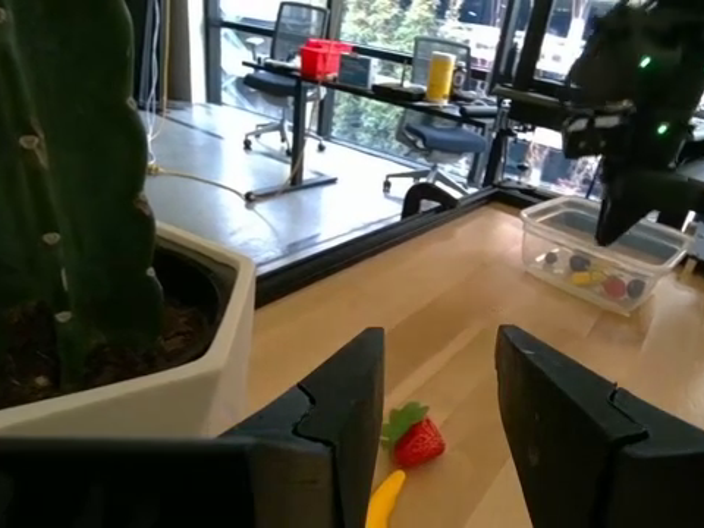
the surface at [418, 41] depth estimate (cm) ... 261
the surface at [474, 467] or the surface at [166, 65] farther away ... surface at [166, 65]
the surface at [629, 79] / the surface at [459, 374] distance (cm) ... 29
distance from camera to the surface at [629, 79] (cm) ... 39
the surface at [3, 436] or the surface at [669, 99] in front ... surface at [3, 436]
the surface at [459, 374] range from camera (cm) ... 38
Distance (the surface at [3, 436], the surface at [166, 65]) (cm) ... 523
